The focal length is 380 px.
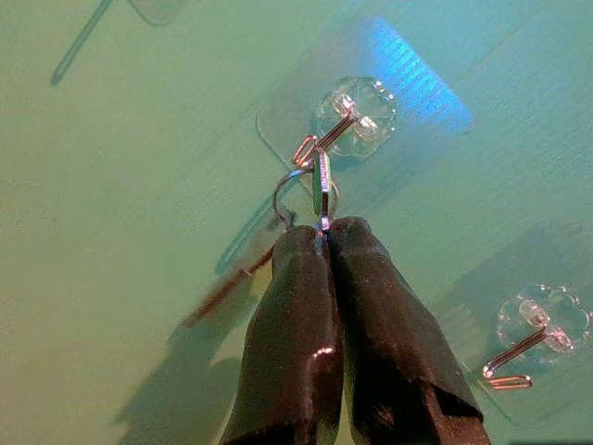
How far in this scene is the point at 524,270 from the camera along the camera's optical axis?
12.9 cm

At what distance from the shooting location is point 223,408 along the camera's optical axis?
6.37 inches

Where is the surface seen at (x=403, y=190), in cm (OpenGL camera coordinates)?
(3.9, 1.0, -13.7)

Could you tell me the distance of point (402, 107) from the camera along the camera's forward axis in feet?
0.435

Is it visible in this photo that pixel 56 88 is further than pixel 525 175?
Yes

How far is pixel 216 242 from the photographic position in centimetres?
15.7

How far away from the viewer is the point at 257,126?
0.148 m

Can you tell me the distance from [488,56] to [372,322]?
0.109 m

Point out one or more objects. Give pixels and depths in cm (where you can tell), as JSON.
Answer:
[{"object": "key ring", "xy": [293, 190]}, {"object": "keys", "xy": [321, 186], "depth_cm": 10.9}]

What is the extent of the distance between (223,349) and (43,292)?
96mm

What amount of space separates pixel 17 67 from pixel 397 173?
0.181 meters

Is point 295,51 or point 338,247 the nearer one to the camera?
point 338,247

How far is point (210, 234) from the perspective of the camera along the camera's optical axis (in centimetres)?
15.7

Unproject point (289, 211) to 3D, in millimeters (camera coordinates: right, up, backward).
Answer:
(-3, 2, -145)

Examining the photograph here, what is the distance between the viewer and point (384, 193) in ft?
0.453

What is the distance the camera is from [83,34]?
0.547ft

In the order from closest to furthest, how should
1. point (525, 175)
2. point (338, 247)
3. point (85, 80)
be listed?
1. point (338, 247)
2. point (525, 175)
3. point (85, 80)
